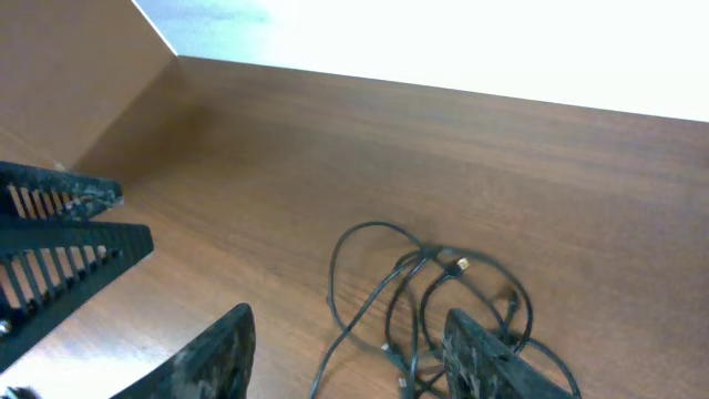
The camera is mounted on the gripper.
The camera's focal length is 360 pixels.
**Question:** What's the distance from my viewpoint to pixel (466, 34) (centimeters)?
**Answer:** around 54.8 cm

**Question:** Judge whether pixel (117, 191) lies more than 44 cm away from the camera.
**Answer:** no

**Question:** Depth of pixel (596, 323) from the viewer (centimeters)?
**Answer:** around 39.8 cm

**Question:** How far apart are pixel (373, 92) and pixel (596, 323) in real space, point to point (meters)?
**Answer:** around 0.513 m

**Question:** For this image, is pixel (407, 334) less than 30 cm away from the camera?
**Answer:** no

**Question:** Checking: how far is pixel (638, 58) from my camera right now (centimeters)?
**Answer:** around 46.1 cm

